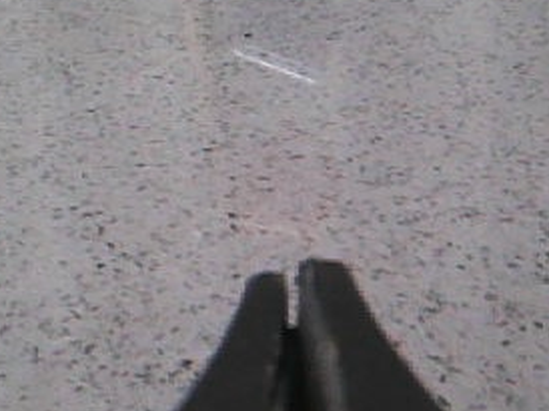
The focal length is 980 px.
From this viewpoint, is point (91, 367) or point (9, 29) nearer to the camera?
point (91, 367)

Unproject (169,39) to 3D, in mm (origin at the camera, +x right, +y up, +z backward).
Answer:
(-39, 61, -359)

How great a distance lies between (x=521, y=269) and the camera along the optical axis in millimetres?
235

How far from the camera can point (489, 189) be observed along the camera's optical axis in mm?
263

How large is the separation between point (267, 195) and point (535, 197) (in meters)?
0.071

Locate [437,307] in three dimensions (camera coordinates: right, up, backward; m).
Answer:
(0.037, -0.023, -0.226)

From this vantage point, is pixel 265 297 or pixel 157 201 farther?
pixel 157 201

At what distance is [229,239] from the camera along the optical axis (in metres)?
0.253

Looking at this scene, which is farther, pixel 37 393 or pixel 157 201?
pixel 157 201

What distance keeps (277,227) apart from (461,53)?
116 millimetres

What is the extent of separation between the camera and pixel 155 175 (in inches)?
11.05

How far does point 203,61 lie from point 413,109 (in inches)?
3.21

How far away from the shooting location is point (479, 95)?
307 mm

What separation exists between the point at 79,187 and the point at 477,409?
131 millimetres

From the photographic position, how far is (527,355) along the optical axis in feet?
0.694

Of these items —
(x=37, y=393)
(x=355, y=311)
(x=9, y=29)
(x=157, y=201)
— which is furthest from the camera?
(x=9, y=29)

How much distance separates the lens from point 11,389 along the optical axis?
21.4 centimetres

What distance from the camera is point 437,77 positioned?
0.319 metres

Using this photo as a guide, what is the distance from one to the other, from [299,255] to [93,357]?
56 mm

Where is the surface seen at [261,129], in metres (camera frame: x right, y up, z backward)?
(-0.004, 0.023, -0.298)

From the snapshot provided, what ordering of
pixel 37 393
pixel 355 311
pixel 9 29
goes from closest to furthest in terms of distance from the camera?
1. pixel 355 311
2. pixel 37 393
3. pixel 9 29

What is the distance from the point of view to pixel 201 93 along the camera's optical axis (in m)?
0.322

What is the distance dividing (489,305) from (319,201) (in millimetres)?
58
